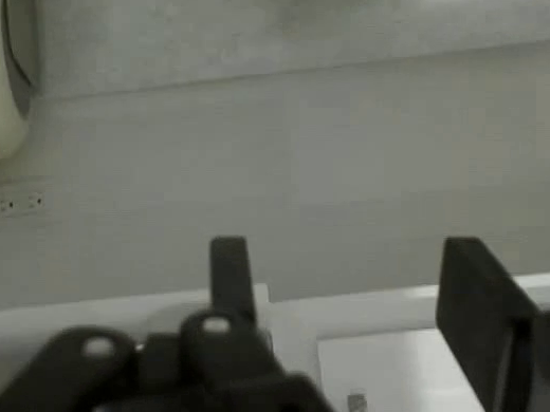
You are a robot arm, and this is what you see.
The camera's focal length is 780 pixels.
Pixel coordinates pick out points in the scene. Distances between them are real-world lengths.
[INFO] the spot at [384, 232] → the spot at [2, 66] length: 0.537 m.
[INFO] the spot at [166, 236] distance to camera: 1.061 m.
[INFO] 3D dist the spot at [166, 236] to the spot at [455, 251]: 0.918 m.
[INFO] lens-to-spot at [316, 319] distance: 0.737 m.
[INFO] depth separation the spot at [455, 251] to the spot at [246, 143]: 0.918 m.
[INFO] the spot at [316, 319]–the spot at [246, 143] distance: 0.402 m.
